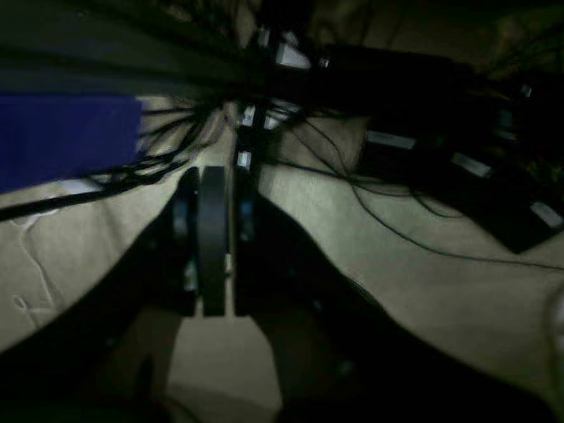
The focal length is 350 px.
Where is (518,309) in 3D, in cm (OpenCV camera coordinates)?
(29.6, 12.4, 47.3)

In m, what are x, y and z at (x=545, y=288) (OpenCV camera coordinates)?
(0.320, 0.094, 0.460)

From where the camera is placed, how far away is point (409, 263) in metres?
0.48

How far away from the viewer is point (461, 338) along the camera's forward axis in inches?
19.54

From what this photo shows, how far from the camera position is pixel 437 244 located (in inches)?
18.59

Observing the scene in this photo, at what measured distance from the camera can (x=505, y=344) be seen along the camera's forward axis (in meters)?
0.49

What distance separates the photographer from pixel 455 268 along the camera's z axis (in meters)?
0.48

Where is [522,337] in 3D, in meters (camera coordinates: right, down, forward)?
(0.306, 0.162, 0.480)

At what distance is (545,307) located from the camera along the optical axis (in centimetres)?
46.6

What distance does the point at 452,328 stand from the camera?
495 mm

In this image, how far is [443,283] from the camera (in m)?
0.48

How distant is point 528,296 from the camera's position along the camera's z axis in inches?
18.36
